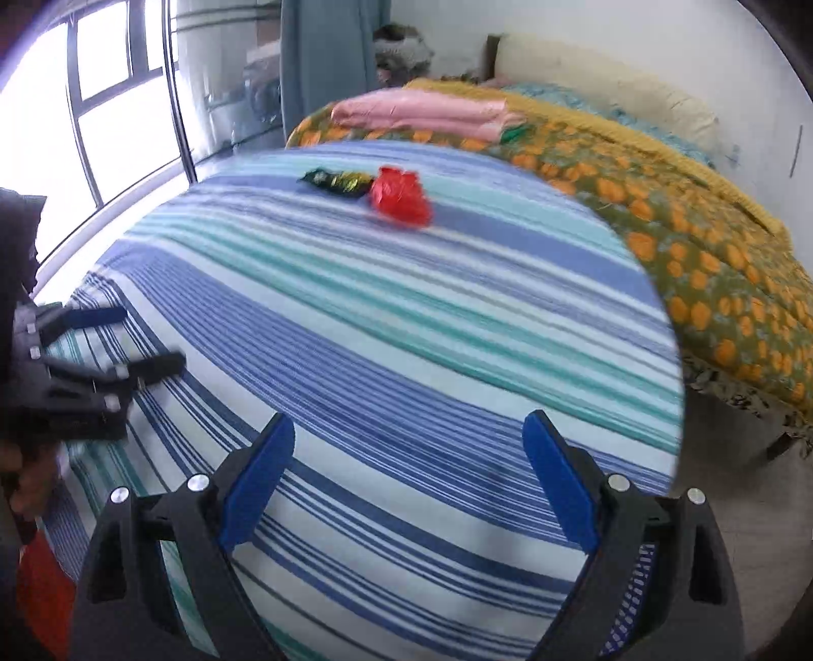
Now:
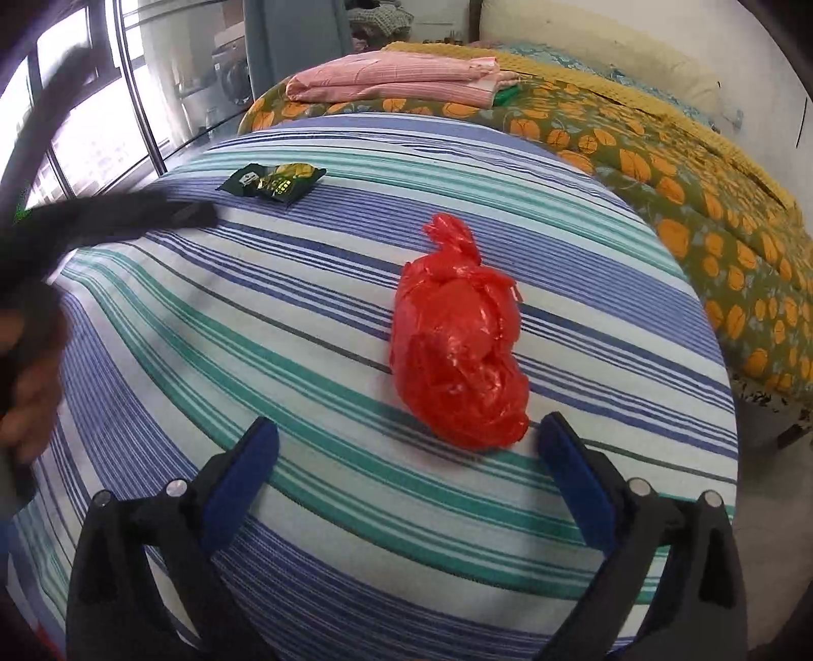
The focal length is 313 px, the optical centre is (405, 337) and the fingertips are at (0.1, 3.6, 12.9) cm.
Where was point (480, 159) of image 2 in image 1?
[488, 182]
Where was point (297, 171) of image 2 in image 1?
[360, 177]
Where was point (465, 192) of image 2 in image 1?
[472, 207]
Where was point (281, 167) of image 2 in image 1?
[345, 173]
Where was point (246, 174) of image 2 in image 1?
[317, 174]
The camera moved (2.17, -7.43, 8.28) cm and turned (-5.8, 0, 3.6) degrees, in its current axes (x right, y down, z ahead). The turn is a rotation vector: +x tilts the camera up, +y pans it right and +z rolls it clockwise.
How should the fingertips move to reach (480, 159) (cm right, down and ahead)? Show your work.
Same point in image 1: (488, 182)
Lens distortion: too large to triangulate
Depth ≈ 24.5 cm
Right of the camera ≈ 6.8 cm
Down from the camera ≈ -16.1 cm
From the fingertips = (right, down, depth) - fingertips = (6.8, -16.1, 24.5) - (0.1, 3.6, 12.9) = (6.7, -19.7, 11.6) cm
Between the fingers? no
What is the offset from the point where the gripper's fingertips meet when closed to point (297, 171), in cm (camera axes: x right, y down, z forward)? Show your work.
Same point in image 1: (360, 177)
Lens distortion: too large to triangulate
Depth ≈ 20.5 cm
Right of the camera ≈ -8.3 cm
Down from the camera ≈ -12.7 cm
From the fingertips = (right, down, depth) - fingertips = (-8.3, -12.7, 20.5) - (0.1, 3.6, 12.9) = (-8.4, -16.3, 7.6) cm
Between the fingers? no
